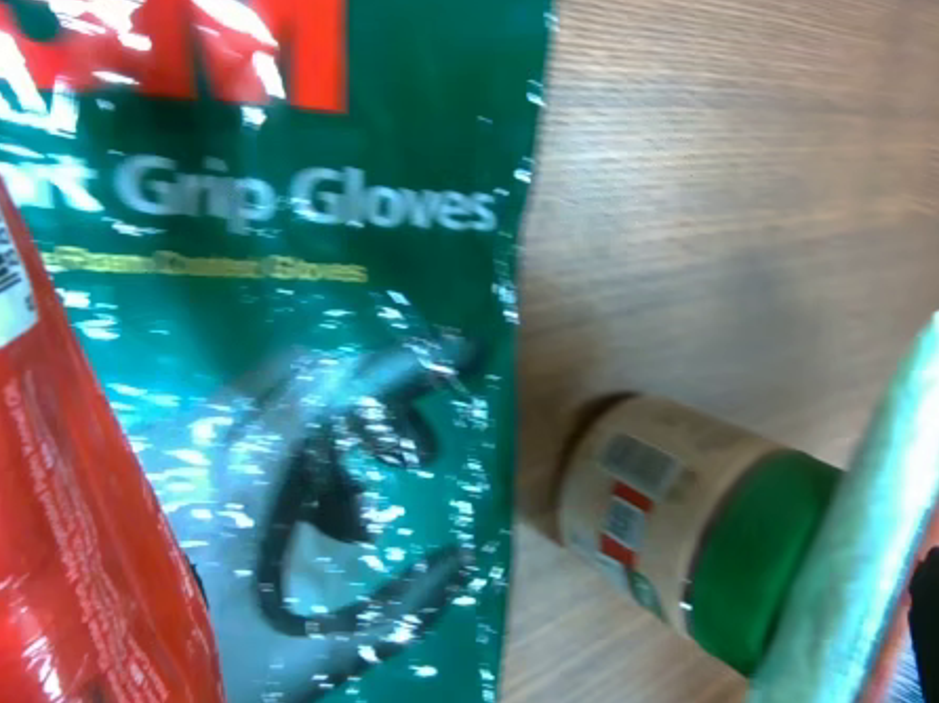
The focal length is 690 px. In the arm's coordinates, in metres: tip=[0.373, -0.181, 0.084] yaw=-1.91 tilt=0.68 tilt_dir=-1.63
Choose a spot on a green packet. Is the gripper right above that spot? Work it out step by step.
Green packet: at (253, 125)
Where the gripper would land: (378, 446)
Offset right in the image ≈ -0.018 m
Offset up in the image ≈ 0.062 m
Image right, in the arm's axes = (cos(yaw), sin(yaw)) = (cos(-1.91), sin(-1.91)) = (-0.333, -0.943)
Image up, in the arm's axes = (-sin(yaw), cos(yaw)) = (0.943, -0.333)
Move = offset right × image right + offset up × image up = -0.018 × (-0.333, -0.943) + 0.062 × (0.943, -0.333) = (0.064, -0.004) m
New position = tip + move = (0.373, -0.181) + (0.064, -0.004) = (0.437, -0.185) m
Length of the move = √(0.064² + (-0.004)²) = 0.064 m
Lined up (within 0.02 m)? 0.064 ≥ 0.02, so no
